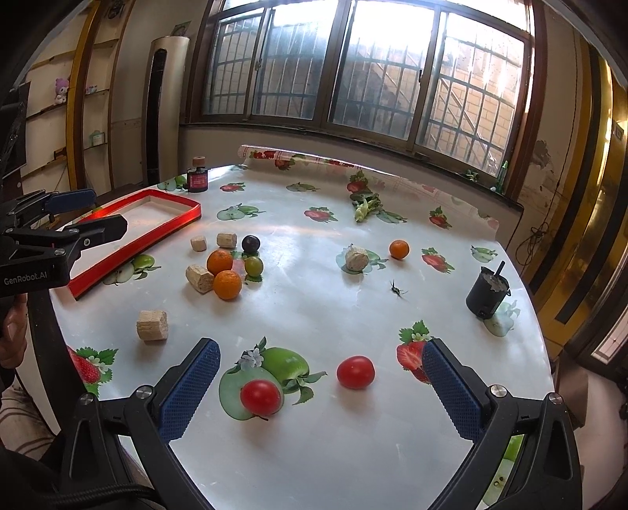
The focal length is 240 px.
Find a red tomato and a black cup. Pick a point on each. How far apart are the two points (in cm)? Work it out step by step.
Red tomato: pixel (356, 372), depth: about 19.9 cm
Black cup: pixel (485, 298), depth: about 30.8 cm
Difference across the image: about 22.7 cm
Depth difference = 30.8 - 19.9 = 10.9 cm
Distance = sqrt(difference across the image^2 + depth difference^2) = sqrt(22.7^2 + 10.9^2) = 25.2 cm
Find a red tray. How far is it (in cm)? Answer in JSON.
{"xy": [138, 245], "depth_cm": 29.4}
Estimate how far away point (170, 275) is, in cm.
28.6
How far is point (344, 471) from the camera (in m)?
0.14
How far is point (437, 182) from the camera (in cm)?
120.8
